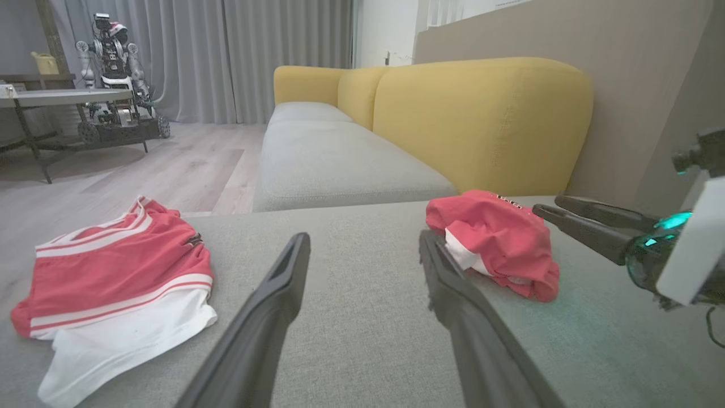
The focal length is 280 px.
1. Quick one: depth of the surface at x=366, y=85?
Approximately 1.78 m.
2. distance camera the surface at x=246, y=203
Maybe 1.39 m.
3. Estimate depth: the surface at x=233, y=67.
3.25 m or so.
4. Say which is more distant from the camera: the surface at x=541, y=250 or the surface at x=102, y=106.
It's the surface at x=102, y=106.
5. From the viewpoint of this shot, is the surface at x=141, y=72 under 1 m away?
No.
